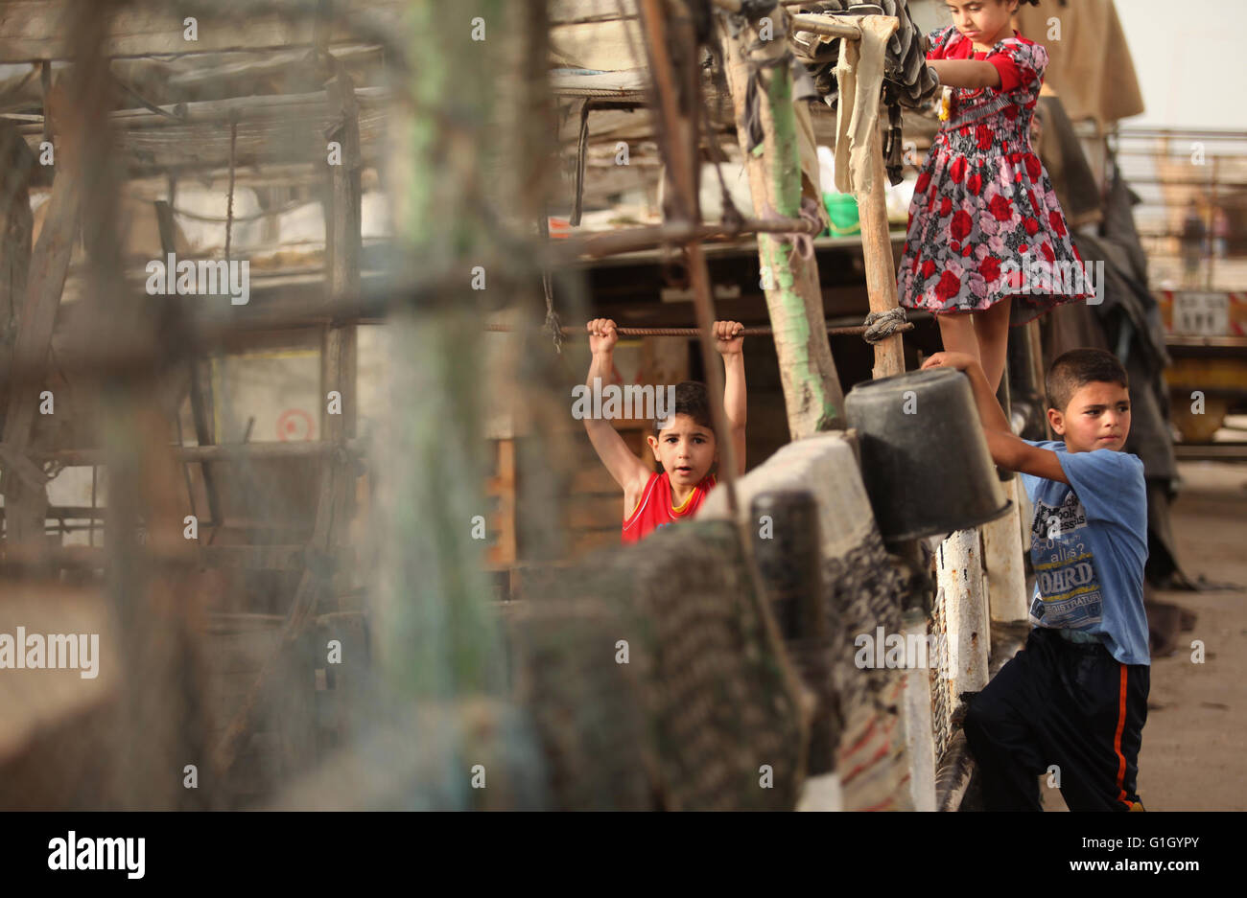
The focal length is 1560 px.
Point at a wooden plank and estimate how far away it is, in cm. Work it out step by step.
Location: (880, 261)
Edges: (877, 124), (889, 375)
Size in the image = √((889 - 877)² + (375 - 124)²) = 251 px
Physical size ≈ 54.0 cm
Distance = focal length · physical size / size in the image = 1560 · 54.0 / 251 = 335.6 cm
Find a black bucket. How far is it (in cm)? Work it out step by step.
Location: (924, 453)
Edges: (892, 377), (955, 529)
Size in the image = √((955 - 892)² + (529 - 377)²) = 165 px
Physical size ≈ 30.0 cm
Distance = focal length · physical size / size in the image = 1560 · 30.0 / 165 = 283.6 cm
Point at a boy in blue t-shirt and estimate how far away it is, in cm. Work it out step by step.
Location: (1069, 599)
Edges: (1069, 805), (1076, 349)
Size in the image = √((1076 - 1069)² + (805 - 349)²) = 456 px
Physical size ≈ 99.5 cm
Distance = focal length · physical size / size in the image = 1560 · 99.5 / 456 = 340.4 cm
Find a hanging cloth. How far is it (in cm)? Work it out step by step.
Location: (859, 101)
Edges: (847, 192), (871, 16)
Size in the image = √((871 - 847)² + (192 - 16)²) = 178 px
Physical size ≈ 37.6 cm
Distance = focal length · physical size / size in the image = 1560 · 37.6 / 178 = 329.5 cm
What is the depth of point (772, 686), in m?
2.204
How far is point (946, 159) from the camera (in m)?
3.624
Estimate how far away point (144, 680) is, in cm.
191.9
